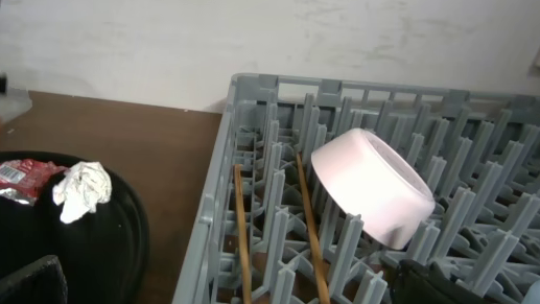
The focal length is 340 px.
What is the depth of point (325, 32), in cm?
54.8
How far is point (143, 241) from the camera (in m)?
0.326
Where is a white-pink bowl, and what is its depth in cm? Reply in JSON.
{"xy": [373, 187], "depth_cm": 27.7}
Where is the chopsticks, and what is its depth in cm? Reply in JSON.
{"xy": [242, 246], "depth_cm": 31.5}
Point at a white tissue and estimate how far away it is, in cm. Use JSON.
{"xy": [83, 190], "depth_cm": 37.5}
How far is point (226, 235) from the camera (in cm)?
33.9
